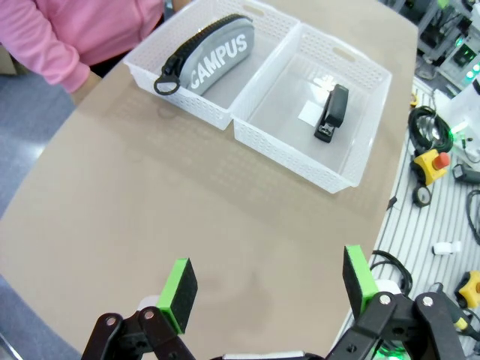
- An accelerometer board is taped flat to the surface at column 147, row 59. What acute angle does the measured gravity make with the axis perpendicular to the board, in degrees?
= 79
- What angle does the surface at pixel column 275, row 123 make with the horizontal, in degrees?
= 1
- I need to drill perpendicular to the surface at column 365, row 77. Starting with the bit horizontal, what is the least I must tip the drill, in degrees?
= 6
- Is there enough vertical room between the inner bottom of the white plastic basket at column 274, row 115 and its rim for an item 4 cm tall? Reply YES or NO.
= YES.
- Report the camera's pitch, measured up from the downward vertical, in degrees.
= 21
